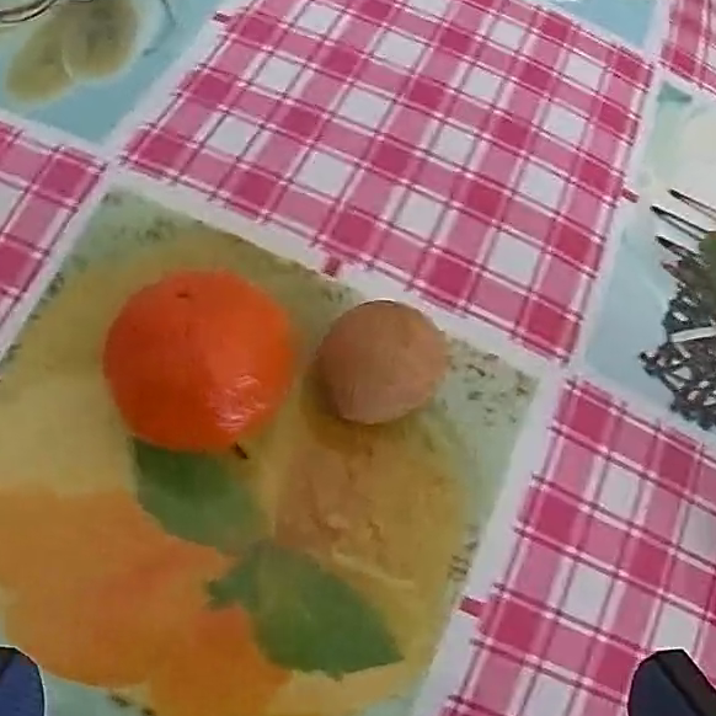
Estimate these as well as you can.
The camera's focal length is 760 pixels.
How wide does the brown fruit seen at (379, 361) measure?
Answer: 0.027 m
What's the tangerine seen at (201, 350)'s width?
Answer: 0.037 m
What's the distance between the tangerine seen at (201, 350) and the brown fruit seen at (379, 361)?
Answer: 0.036 m
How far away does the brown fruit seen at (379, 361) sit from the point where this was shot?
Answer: 0.149 m
